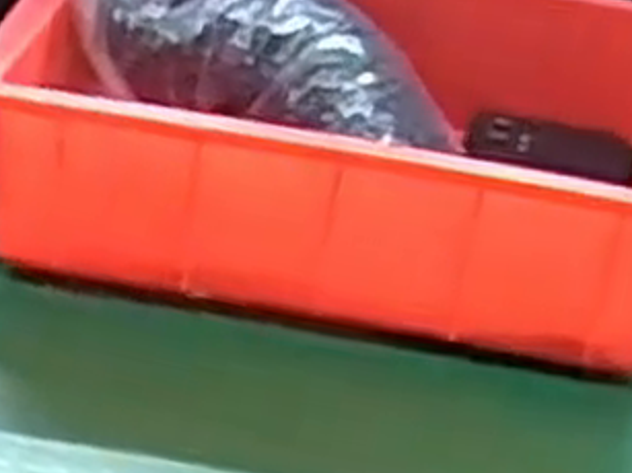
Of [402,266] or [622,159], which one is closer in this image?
[402,266]

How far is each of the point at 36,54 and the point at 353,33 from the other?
133mm

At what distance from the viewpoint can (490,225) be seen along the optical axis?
0.603 metres

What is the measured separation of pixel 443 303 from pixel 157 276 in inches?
4.50

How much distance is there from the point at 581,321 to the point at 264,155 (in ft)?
0.453

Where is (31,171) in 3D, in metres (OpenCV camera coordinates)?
(-0.111, -0.025, 0.610)

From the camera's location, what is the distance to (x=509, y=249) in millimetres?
603

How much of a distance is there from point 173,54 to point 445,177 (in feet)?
0.416

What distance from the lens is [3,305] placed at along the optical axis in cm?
66.2

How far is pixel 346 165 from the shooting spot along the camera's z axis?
0.605 meters

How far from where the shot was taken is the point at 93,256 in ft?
2.038

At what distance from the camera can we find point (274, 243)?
2.011 ft

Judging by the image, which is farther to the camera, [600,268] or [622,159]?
[622,159]

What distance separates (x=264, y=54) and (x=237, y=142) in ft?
0.182

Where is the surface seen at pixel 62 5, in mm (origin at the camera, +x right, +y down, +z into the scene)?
(-109, -100, 675)

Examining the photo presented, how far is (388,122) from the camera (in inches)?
25.34

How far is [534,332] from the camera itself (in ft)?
1.991

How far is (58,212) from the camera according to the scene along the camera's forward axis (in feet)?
2.020

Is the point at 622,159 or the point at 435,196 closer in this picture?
the point at 435,196

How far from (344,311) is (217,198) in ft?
0.221

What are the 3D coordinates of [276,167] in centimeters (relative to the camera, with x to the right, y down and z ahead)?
(-1.5, -2.7, 60.7)
